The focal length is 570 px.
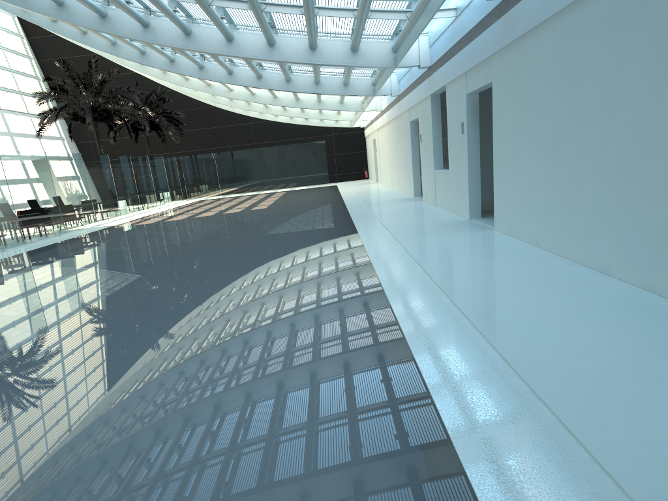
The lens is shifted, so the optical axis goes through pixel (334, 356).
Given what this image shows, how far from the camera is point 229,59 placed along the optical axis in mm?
18472

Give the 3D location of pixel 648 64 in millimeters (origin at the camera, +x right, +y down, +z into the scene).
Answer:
(2550, -2366, 4617)

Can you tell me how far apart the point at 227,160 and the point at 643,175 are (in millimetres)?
34406

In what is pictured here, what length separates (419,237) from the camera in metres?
9.61

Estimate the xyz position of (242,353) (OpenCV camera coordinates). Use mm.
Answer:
(-751, -25, 4659)

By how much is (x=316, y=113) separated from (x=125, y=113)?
11.4m

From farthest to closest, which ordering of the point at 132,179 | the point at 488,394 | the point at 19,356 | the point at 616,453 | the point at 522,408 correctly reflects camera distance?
the point at 132,179
the point at 19,356
the point at 488,394
the point at 522,408
the point at 616,453

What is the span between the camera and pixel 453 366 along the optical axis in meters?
3.84

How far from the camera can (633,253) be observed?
16.9ft

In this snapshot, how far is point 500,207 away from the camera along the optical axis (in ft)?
29.8

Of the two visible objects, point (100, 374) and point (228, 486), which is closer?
point (228, 486)

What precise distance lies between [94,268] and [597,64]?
28.5ft

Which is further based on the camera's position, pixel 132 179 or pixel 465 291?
pixel 132 179

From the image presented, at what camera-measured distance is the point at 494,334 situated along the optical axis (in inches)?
169

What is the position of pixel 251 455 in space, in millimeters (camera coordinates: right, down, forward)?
(-431, 519, 2969)

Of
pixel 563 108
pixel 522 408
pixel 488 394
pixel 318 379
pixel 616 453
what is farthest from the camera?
pixel 563 108

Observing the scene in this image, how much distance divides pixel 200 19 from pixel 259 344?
11.4 m

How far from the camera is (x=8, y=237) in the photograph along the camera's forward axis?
52.9ft

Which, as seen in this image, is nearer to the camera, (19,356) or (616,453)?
(616,453)

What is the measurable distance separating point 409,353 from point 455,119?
894 cm

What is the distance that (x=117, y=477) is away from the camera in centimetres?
290

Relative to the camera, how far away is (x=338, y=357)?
14.1 feet

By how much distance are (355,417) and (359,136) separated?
36.8m
